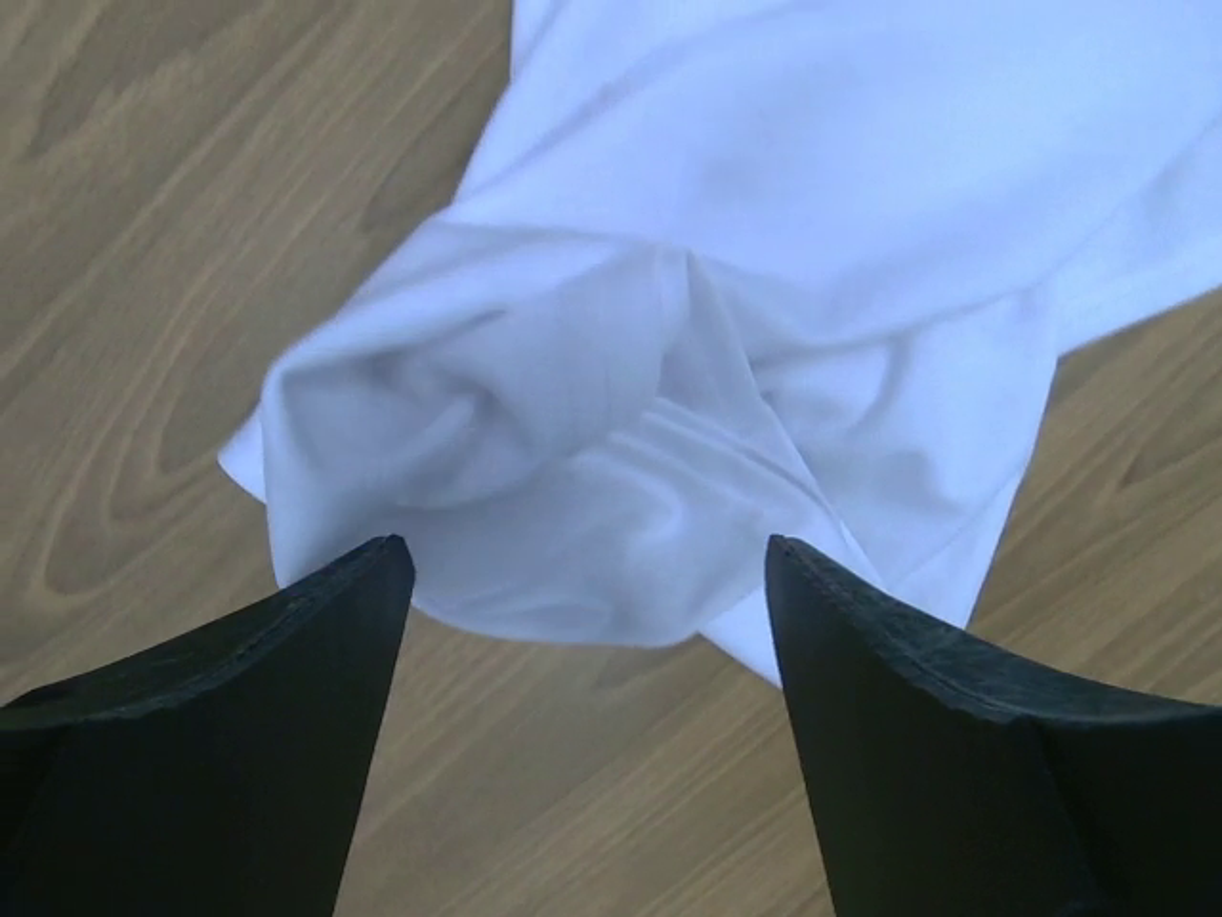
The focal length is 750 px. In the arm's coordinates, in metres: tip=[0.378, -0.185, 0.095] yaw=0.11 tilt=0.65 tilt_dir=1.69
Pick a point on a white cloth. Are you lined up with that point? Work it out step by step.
White cloth: at (766, 262)
Spot straight below the gripper: (594, 487)
Gap right in the picture ~ 0.044 m
Gap up in the picture ~ 0.058 m
Picture right, in the arm's axes = (cos(yaw), sin(yaw)) = (cos(0.11), sin(0.11)) = (0.994, 0.110)
Picture up, in the arm's axes = (-sin(yaw), cos(yaw)) = (-0.110, 0.994)
Move = gap right * picture right + gap up * picture up = 0.044 * (0.994, 0.110) + 0.058 * (-0.110, 0.994) = (0.037, 0.062) m
Target = tip + move = (0.378, -0.185) + (0.037, 0.062) = (0.415, -0.123) m
Distance to move = sqrt(0.037**2 + 0.062**2) = 0.072 m
Lined up (within 0.02 m)? 0.072 >= 0.02, so no
